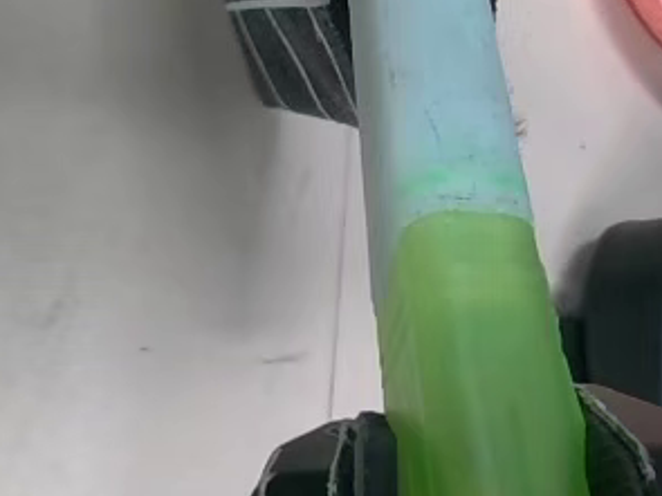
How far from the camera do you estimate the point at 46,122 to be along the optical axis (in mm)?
215

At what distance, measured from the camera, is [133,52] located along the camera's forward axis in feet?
0.75

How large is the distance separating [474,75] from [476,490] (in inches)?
2.08

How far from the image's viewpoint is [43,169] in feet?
0.70

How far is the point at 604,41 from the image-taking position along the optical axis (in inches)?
17.10

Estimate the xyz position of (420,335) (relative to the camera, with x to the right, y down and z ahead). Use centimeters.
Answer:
(0.9, 0.9, 9.0)

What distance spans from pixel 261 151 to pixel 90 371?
77 millimetres

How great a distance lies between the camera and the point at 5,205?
0.21 m

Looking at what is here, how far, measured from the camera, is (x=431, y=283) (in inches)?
3.62

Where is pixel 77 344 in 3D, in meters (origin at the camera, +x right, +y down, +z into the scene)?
(-0.060, 0.023, 0.216)

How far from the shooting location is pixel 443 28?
0.11m

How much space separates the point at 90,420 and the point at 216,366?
0.123ft

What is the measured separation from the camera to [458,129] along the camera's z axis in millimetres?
104

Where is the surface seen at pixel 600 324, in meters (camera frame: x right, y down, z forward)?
(0.111, 0.032, 0.368)

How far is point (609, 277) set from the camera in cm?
37.6

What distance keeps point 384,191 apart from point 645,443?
0.137ft
